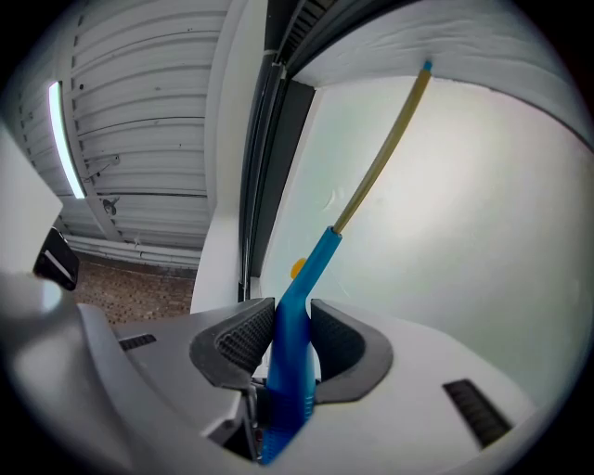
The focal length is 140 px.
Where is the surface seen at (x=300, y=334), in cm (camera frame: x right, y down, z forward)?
(0.3, 6.9, 8.3)

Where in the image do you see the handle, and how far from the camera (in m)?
(294, 343), 0.080 m

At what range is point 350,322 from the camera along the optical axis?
6.0 cm

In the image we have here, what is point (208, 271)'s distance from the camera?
66.9 centimetres

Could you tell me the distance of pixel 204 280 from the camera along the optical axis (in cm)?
63.1

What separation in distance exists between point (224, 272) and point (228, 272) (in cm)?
2.5

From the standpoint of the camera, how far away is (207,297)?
1.919ft

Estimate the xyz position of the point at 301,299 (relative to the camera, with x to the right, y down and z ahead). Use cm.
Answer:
(0.4, 4.7, 9.4)

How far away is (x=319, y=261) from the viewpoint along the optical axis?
93mm

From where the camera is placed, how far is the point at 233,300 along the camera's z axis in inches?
24.22

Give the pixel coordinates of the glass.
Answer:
(464, 203)

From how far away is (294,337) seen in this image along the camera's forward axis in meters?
0.082

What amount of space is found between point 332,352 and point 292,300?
4.2 cm

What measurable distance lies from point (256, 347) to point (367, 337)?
2.61 inches

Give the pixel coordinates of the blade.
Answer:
[380, 153]

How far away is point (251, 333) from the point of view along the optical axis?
67 mm
